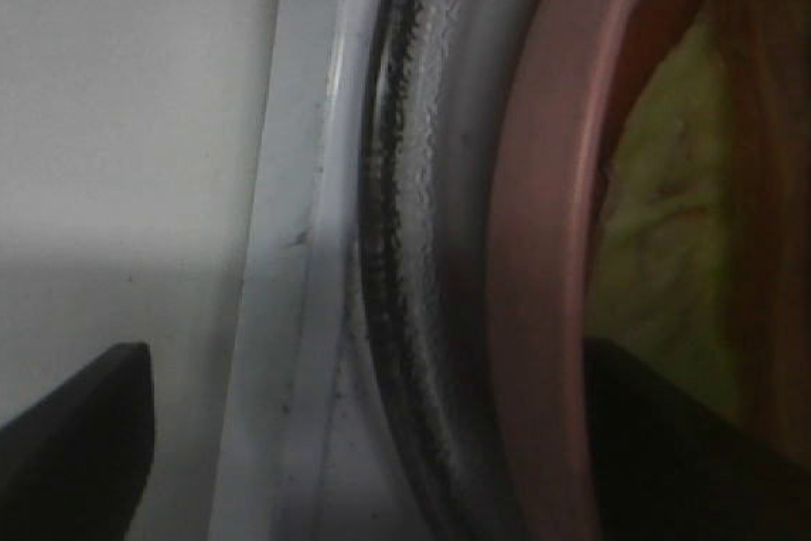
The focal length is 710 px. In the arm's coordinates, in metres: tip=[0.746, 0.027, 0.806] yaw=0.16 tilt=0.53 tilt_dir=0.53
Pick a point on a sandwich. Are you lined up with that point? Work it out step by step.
Sandwich: at (684, 166)
Spot straight below the gripper: (340, 378)
Offset right in the image ≈ 0.062 m
Offset up in the image ≈ 0.037 m
Image right, in the arm's axes = (cos(yaw), sin(yaw)) = (cos(0.16), sin(0.16)) = (0.987, 0.159)
Image up, in the arm's axes = (-sin(yaw), cos(yaw)) = (-0.159, 0.987)
Move = offset right × image right + offset up × image up = 0.062 × (0.987, 0.159) + 0.037 × (-0.159, 0.987) = (0.055, 0.046) m
Goal = tip + move = (0.746, 0.027) + (0.055, 0.046) = (0.801, 0.073) m
Distance to move = √(0.055² + 0.046²) = 0.072 m
Lined up (within 0.02 m)? 0.072 ≥ 0.02, so no
